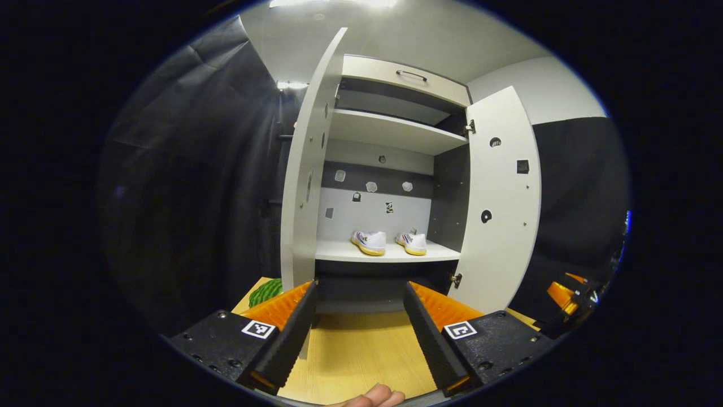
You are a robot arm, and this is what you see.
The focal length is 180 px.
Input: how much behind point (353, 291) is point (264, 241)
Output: Point (264, 241) is farther by 13.1 inches.
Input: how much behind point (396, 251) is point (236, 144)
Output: Point (236, 144) is farther by 4.6 inches.
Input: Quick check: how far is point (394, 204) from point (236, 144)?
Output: I get 30.9 inches.
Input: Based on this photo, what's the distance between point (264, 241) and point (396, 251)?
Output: Around 29.0 inches, point to point.
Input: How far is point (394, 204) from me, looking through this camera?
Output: 29.5 inches.
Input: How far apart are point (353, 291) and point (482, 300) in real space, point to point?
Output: My estimate is 16.3 inches.
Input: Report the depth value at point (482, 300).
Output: 14.0 inches, roughly.
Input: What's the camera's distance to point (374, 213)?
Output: Depth: 29.1 inches.
